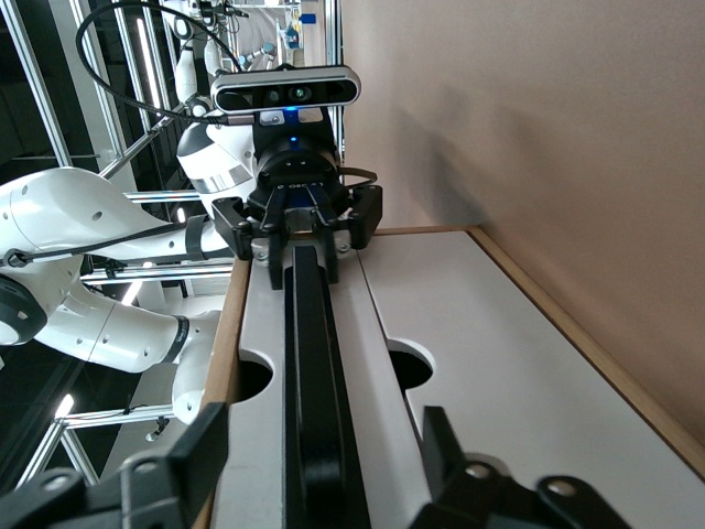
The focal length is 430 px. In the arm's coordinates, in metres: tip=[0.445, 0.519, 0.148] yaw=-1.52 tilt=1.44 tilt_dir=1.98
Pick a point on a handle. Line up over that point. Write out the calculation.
Handle: pixel (314, 353)
Spot straight below the gripper: (674, 378)
Gap right in the image ≈ -0.020 m
Gap up in the image ≈ 0.018 m
Image right, in the arm's axes = (cos(yaw), sin(yaw)) = (cos(-1.52), sin(-1.52)) = (0.051, -0.999)
Image up, in the arm's axes = (-sin(yaw), cos(yaw)) = (0.999, 0.051)
Move = gap right * image right + gap up * image up = -0.020 * (0.051, -0.999) + 0.018 * (0.999, 0.051) = (0.017, 0.021) m
Target = tip + move = (0.445, 0.519) + (0.017, 0.021) = (0.462, 0.540) m
Distance to move = sqrt(0.017^2 + 0.021^2) = 0.027 m
Lined up to begin with (within 0.02 m)? 0.027 >= 0.02, so no
